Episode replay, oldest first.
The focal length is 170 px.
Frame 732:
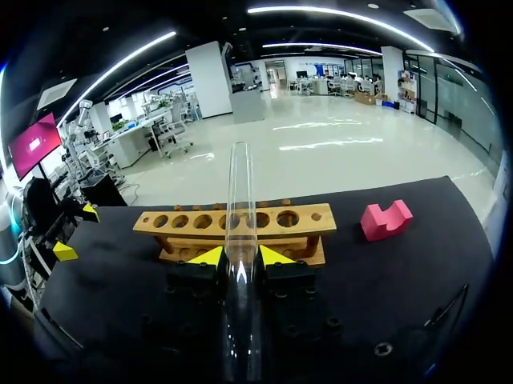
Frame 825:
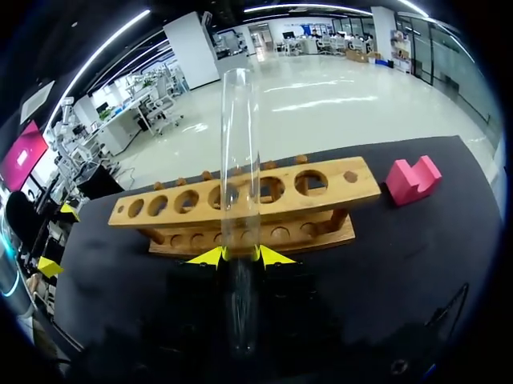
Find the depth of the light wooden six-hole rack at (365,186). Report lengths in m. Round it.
0.1
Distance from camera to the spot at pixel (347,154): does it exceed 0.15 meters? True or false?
True.
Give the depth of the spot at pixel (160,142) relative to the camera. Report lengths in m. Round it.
2.4
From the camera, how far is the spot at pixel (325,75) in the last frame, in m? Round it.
2.8
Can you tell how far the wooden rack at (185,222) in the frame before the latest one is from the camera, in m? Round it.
0.2
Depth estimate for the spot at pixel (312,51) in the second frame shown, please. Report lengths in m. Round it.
4.2
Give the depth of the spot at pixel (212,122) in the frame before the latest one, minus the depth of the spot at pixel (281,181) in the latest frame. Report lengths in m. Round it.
4.3
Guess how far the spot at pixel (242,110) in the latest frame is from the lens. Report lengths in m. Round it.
0.1
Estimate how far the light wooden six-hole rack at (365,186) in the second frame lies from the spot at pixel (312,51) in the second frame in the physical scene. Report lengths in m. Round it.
6.7
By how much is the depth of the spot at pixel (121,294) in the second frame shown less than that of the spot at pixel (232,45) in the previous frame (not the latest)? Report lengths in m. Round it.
3.7
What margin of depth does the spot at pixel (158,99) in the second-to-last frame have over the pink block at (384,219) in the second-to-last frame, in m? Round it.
3.5
